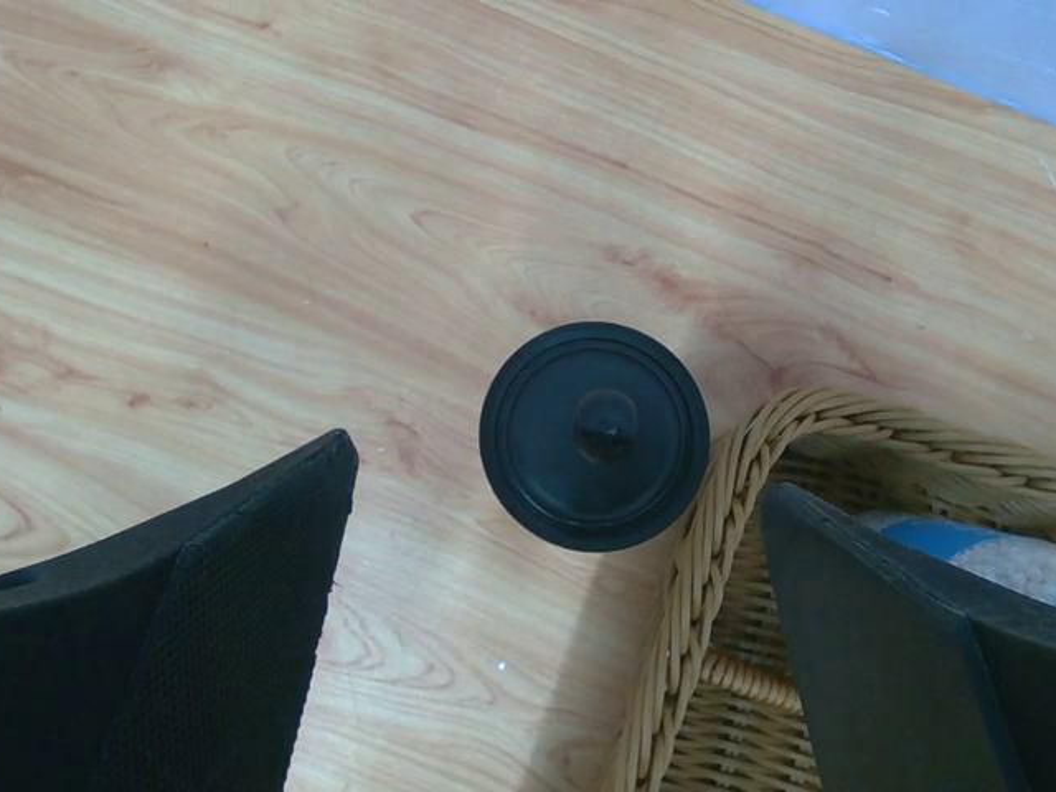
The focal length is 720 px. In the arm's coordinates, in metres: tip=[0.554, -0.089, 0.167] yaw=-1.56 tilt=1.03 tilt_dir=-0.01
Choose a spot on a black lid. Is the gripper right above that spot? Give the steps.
Black lid: pixel (596, 433)
Where the gripper would land: (552, 496)
Error right in the image ≈ 0.010 m
Error up in the image ≈ 0.016 m
Image right, in the arm's axes = (cos(yaw), sin(yaw)) = (cos(-1.56), sin(-1.56)) = (0.011, -1.000)
Image up, in the arm's axes = (-sin(yaw), cos(yaw)) = (1.000, 0.011)
Move = error right × image right + error up × image up = 0.010 × (0.011, -1.000) + 0.016 × (1.000, 0.011) = (0.016, -0.010) m
New position = tip + move = (0.554, -0.089) + (0.016, -0.010) = (0.570, -0.099) m
Length of the move = √(0.016² + (-0.010)²) = 0.019 m
Lined up (within 0.02 m)? 0.019 < 0.02, so yes
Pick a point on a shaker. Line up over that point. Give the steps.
Shaker: pixel (1051, 568)
Where the gripper would land: (552, 496)
Error right in the image ≈ 0.117 m
Error up in the image ≈ -0.016 m
Image right, in the arm's axes = (cos(yaw), sin(yaw)) = (cos(-1.56), sin(-1.56)) = (0.011, -1.000)
Image up, in the arm's axes = (-sin(yaw), cos(yaw)) = (1.000, 0.011)
Move = error right × image right + error up × image up = 0.117 × (0.011, -1.000) + (-0.016) × (1.000, 0.011) = (-0.015, -0.117) m
New position = tip + move = (0.554, -0.089) + (-0.015, -0.117) = (0.539, -0.206) m
Length of the move = √((-0.015)² + (-0.117)²) = 0.118 m
Lined up already (within 0.02 m)? 0.118 ≥ 0.02, so no
